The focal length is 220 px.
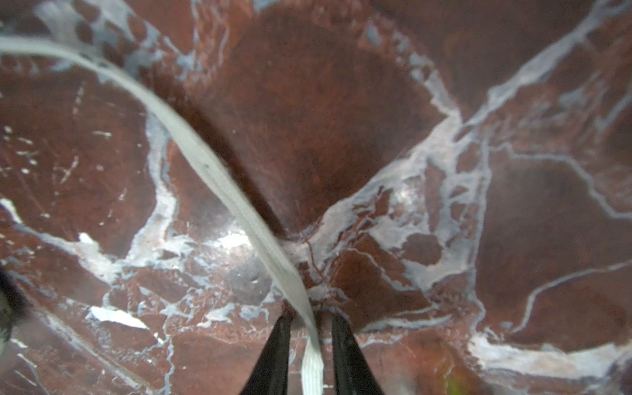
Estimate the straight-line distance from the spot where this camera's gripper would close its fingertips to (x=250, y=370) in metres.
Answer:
0.048

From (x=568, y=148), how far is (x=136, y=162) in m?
0.130

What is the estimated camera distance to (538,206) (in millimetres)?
68

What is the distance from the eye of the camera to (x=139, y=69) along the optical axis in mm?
63

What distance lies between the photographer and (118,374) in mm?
128

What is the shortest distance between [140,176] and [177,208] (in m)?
0.015

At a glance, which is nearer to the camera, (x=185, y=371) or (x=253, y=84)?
(x=253, y=84)

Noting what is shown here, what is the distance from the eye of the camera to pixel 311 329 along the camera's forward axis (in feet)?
0.311

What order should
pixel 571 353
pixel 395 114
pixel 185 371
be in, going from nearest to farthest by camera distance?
1. pixel 395 114
2. pixel 571 353
3. pixel 185 371

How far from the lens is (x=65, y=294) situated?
0.342 ft

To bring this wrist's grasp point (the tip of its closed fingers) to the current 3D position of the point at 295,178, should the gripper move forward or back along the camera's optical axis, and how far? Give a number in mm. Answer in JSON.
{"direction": "back", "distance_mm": 23}

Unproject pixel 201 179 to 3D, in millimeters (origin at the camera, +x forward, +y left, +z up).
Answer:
(75, 36, 6)

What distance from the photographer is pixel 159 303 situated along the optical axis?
0.101 m

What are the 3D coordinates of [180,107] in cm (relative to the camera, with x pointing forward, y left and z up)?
(6.6, 3.8, 2.6)

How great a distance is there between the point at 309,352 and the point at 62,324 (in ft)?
0.418

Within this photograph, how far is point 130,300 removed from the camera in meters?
0.102

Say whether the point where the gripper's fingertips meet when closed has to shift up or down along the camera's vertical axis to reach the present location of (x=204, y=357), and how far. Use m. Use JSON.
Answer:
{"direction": "down", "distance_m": 0.025}

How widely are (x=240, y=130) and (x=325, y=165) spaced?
0.090ft

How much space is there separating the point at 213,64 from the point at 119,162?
0.151 feet

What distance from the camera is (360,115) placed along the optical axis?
6.3cm

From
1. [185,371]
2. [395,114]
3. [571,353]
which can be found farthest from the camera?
[185,371]

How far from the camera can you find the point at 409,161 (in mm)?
66

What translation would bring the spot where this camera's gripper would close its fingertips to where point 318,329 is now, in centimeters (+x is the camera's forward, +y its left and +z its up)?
(0.4, -0.6, -0.3)

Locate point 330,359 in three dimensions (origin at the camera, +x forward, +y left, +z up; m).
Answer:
(0.106, -0.011, -0.071)

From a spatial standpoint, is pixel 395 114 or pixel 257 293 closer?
pixel 395 114

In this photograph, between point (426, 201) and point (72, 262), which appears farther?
point (72, 262)

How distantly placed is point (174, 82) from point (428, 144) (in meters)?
0.075
